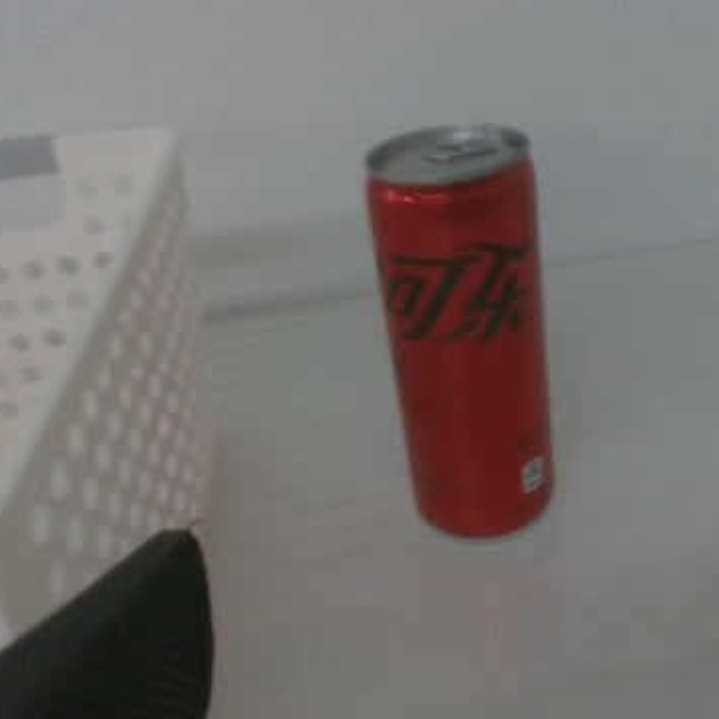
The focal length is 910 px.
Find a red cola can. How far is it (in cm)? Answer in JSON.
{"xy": [450, 174], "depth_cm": 27.3}
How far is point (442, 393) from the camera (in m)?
0.310
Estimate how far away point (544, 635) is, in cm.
31.3
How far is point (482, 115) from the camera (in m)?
0.517
